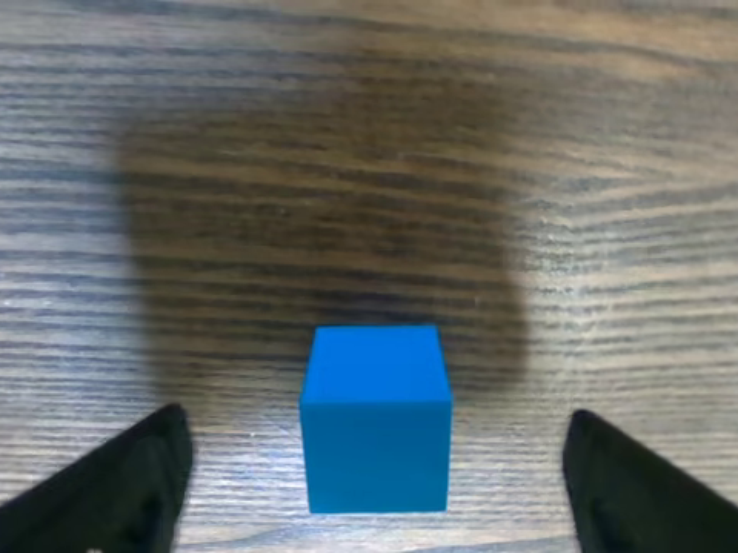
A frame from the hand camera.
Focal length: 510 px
From the camera's viewpoint, is the spot at (74, 523) closer in than the spot at (711, 366)?
Answer: Yep
Depth order question: does the spot at (137, 238) come after the spot at (698, 527) going away from the camera?
Answer: Yep
Guess how far the spot at (152, 162) is from the lens. No need to be exact.
Answer: 9 cm
Measure the spot at (172, 395) to the spot at (711, 366), straight line. No need to be exact.
Answer: 12 cm
How far into the scene is the spot at (172, 395), counting from the camera? No need to be exact.
Answer: 11 cm
what is distance of the spot at (664, 354) to the camera
No need to be exact.
Answer: 11 cm
